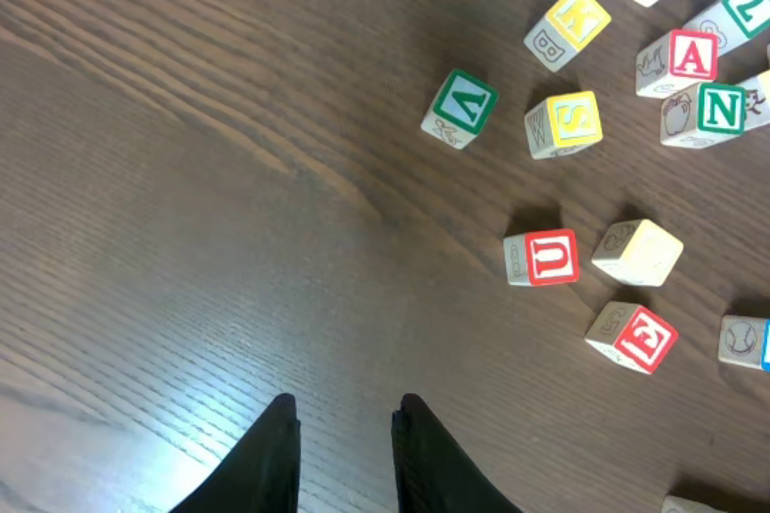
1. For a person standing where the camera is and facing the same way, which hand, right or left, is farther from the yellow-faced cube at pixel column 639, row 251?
left
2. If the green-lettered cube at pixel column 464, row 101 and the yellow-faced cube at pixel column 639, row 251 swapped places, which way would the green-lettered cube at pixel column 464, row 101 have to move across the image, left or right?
right
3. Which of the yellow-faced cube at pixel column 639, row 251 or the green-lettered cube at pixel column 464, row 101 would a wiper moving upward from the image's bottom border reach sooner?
the yellow-faced cube
